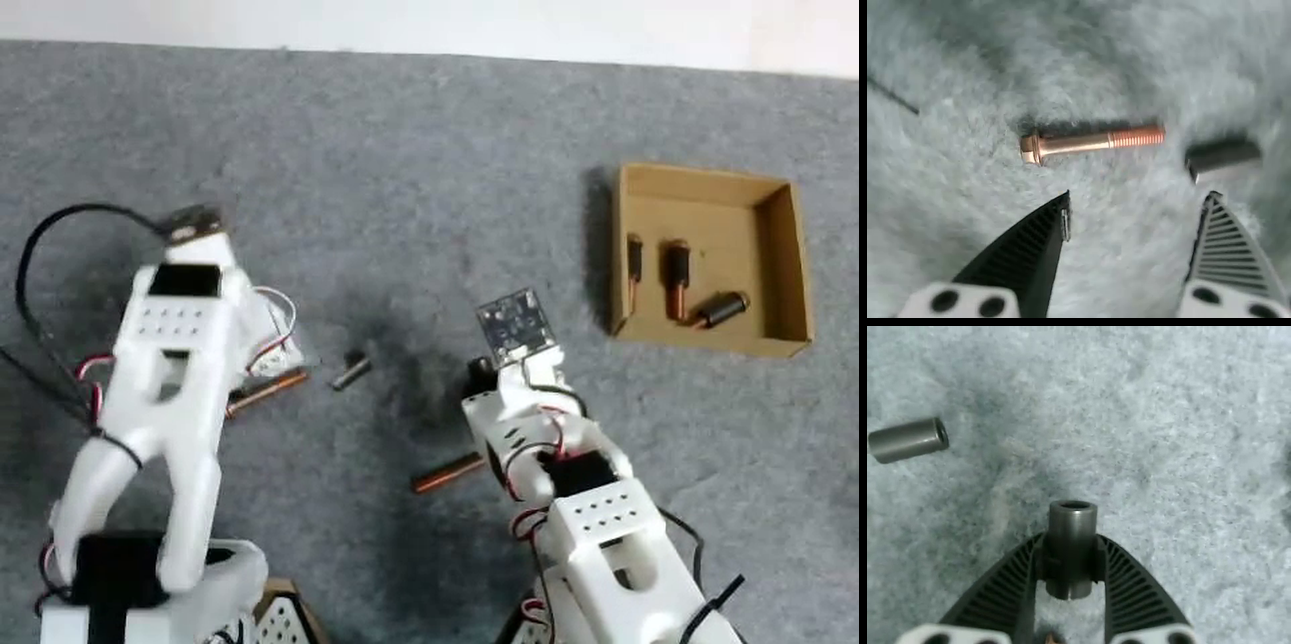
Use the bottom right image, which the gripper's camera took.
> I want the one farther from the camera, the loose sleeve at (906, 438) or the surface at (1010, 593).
That would be the loose sleeve at (906, 438).
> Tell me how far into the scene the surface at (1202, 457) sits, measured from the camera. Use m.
I'd say 0.172 meters.
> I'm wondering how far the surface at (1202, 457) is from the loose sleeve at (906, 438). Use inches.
About 6.2 inches.
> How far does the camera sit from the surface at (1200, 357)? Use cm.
19.5 centimeters.
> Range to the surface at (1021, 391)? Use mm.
Depth: 178 millimeters.
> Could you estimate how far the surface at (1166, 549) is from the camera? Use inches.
The camera is 6.0 inches from the surface at (1166, 549).
